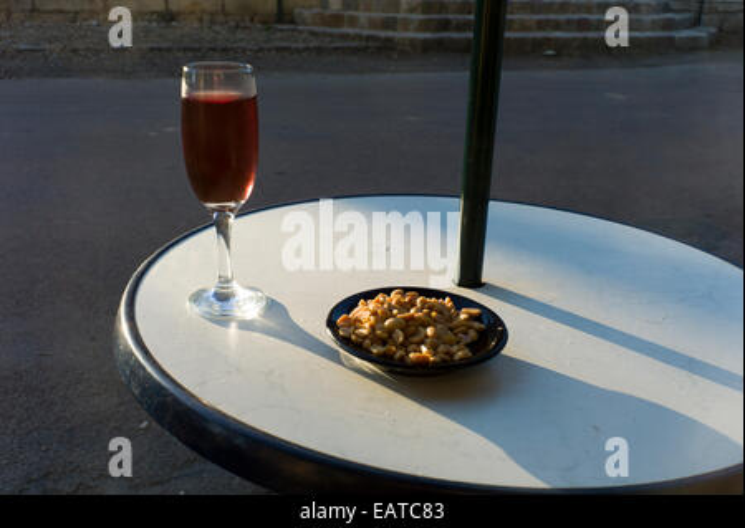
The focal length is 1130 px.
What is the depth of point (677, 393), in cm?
73.6
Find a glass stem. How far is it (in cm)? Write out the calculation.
Pixel: (224, 254)
Opposite edges: (222, 211), (225, 295)
Size in the image = sqrt((225 - 222)^2 + (295 - 211)^2) = 84 px
Actual size: about 6.2 cm
Depth = focal length * actual size / size in the image = 1130 * 6.2 / 84 = 83.4 cm
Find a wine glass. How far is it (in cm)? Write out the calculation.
Pixel: (221, 168)
Opposite edges: (214, 62), (227, 316)
Size in the image = sqrt((227 - 214)^2 + (316 - 62)^2) = 254 px
Actual size: about 17.9 cm
Depth = focal length * actual size / size in the image = 1130 * 17.9 / 254 = 79.6 cm
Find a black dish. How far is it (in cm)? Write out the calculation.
Pixel: (388, 364)
Opposite edges: (326, 326), (505, 340)
Size in the image = sqrt((505 - 326)^2 + (340 - 326)^2) = 180 px
Actual size: about 12.0 cm
Depth = focal length * actual size / size in the image = 1130 * 12.0 / 180 = 75.3 cm
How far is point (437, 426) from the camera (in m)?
0.696
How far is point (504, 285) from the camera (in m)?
0.899
